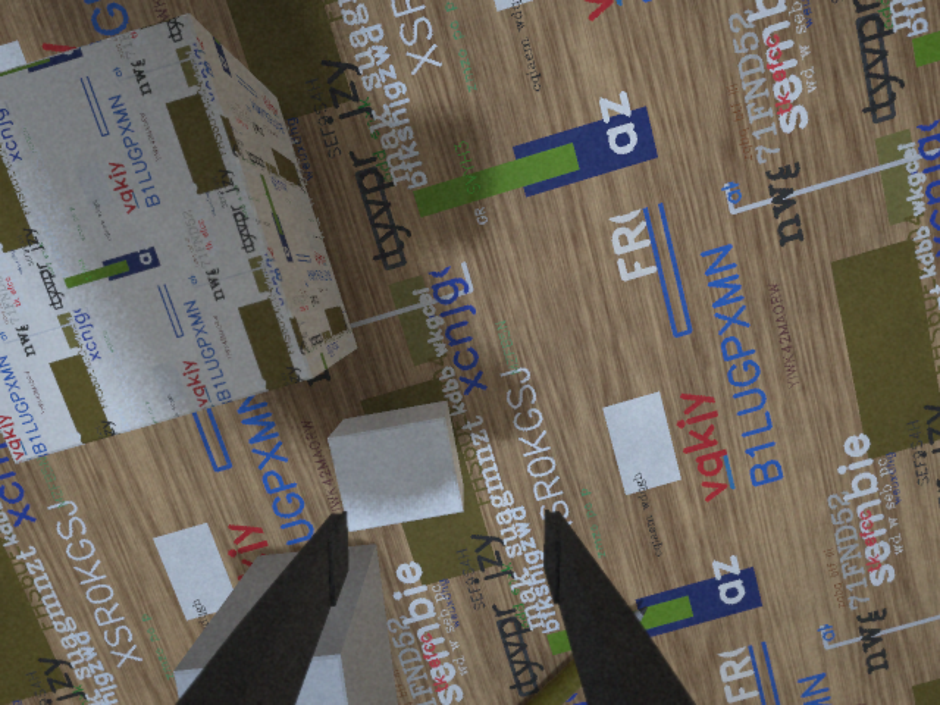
| side shift to align with the box near (152, 241) (metres; count right as positive) | -0.087 |
| the block near (397, 466) horizontal side vs hand | left |
| measured fingertip distance to the spot at (805, 469) (metres) | 0.190 |
